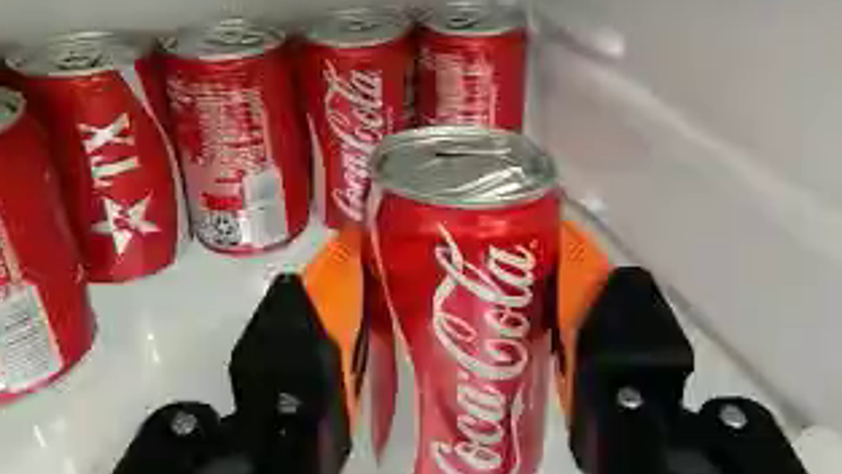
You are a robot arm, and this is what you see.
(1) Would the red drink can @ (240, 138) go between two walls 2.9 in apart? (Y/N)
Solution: Y
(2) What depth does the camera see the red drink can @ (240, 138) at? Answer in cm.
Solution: 27.8 cm
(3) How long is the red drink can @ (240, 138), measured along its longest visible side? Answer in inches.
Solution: 4.2 in
